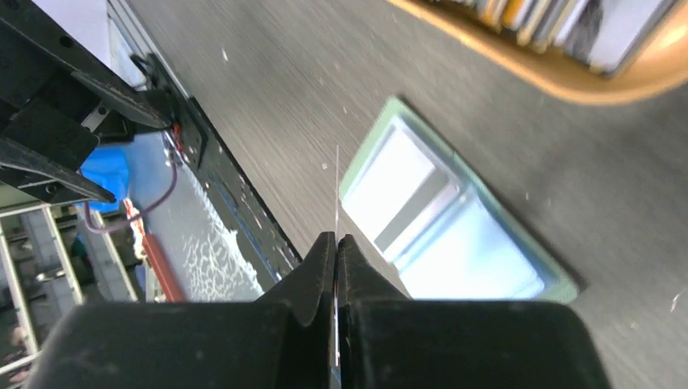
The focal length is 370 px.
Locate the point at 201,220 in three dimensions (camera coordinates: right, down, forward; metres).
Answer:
(-0.227, 0.041, 0.585)

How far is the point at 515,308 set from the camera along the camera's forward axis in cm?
3.4

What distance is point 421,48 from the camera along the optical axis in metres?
0.228

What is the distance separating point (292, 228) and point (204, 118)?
21.4cm

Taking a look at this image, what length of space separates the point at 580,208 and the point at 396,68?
138mm

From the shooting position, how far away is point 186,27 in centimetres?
46.5

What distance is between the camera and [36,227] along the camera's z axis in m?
3.680

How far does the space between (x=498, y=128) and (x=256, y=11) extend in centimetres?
25.8

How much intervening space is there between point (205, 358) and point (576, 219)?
0.668 ft

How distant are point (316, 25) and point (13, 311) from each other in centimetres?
429.8

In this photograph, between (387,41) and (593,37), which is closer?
(593,37)

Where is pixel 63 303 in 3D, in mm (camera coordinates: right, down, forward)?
(-2597, 1009, 3360)

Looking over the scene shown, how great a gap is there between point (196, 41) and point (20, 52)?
23.6 cm

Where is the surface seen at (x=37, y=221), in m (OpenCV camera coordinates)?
(-3.137, 0.279, 3.722)

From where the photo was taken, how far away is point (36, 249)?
3558 mm

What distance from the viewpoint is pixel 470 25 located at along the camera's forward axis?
0.167 metres

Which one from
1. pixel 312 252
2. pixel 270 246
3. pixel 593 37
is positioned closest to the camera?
pixel 312 252

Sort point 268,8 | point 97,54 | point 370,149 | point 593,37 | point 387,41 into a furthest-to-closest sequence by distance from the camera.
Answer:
point 97,54, point 268,8, point 370,149, point 387,41, point 593,37

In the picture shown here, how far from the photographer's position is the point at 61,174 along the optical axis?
22.1 centimetres

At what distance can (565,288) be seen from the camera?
197 millimetres

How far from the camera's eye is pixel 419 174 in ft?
0.783

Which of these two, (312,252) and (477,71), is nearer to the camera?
(312,252)

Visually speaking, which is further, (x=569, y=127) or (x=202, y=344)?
(x=569, y=127)
